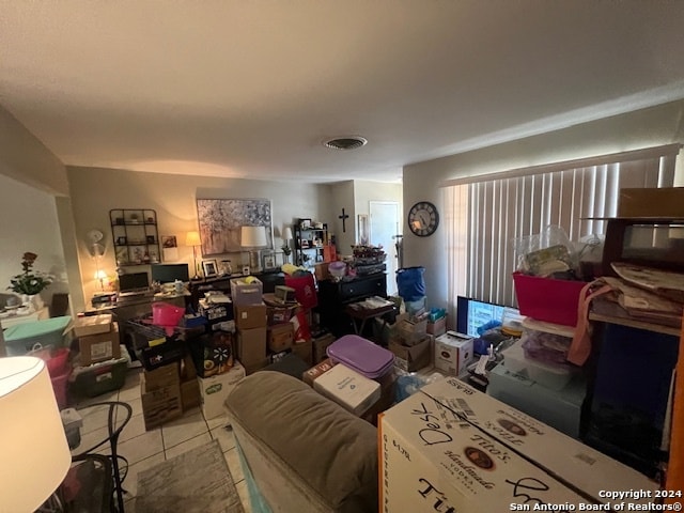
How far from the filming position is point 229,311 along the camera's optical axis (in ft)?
7.88

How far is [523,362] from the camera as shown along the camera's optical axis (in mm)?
1114

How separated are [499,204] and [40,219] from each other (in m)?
5.25

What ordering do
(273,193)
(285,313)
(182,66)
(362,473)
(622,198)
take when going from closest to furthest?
(362,473)
(622,198)
(182,66)
(285,313)
(273,193)

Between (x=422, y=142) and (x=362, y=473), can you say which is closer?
(x=362, y=473)

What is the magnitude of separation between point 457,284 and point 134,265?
422cm

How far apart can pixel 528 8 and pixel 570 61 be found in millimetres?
567

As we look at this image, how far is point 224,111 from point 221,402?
2.20m

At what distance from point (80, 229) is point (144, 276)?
88cm

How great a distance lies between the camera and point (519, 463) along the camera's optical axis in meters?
0.56

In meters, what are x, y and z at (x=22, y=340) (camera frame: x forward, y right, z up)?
(2.39, -2.76, -0.73)

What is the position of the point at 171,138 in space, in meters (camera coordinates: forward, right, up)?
(2.32, -1.44, 0.99)

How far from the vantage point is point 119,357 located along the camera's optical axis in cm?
279

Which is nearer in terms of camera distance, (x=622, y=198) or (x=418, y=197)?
(x=622, y=198)

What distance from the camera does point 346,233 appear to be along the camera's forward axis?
203 inches

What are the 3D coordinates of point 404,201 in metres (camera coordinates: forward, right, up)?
(3.83, 0.87, 0.76)

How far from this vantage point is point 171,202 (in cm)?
388

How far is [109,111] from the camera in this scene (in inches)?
69.1

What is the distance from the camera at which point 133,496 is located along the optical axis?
5.36 ft

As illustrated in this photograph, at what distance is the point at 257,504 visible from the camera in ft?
3.81

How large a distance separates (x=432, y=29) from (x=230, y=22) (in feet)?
2.57

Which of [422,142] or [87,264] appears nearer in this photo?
[422,142]

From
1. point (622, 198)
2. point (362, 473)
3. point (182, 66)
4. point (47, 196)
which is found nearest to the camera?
point (362, 473)
